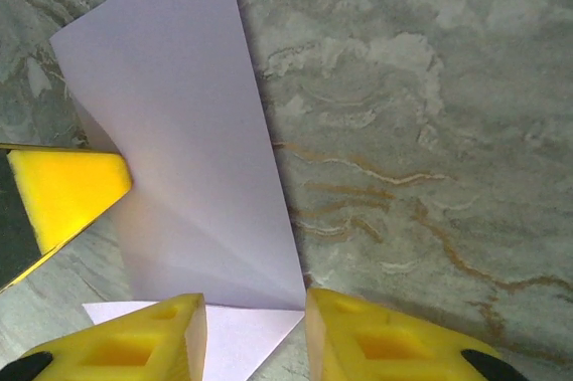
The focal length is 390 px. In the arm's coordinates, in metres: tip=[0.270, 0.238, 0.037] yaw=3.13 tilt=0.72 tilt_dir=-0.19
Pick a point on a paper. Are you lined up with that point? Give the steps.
Paper: pixel (245, 336)
Spot straight below the gripper: (308, 267)
Offset right in the image ≈ -0.025 m
Offset up in the image ≈ -0.037 m
Image right, in the arm's axes = (cos(yaw), sin(yaw)) = (cos(3.13), sin(3.13)) = (-1.000, 0.012)
Image up, in the arm's axes = (-sin(yaw), cos(yaw)) = (-0.012, -1.000)
Move = offset right * image right + offset up * image up = -0.025 * (-1.000, 0.012) + (-0.037) * (-0.012, -1.000) = (0.025, 0.037) m
Target = tip + move = (0.270, 0.238) + (0.025, 0.037) = (0.295, 0.275) m
Length of the move = sqrt(0.025^2 + 0.037^2) = 0.045 m
Lined up (within 0.02 m)? 0.045 >= 0.02, so no
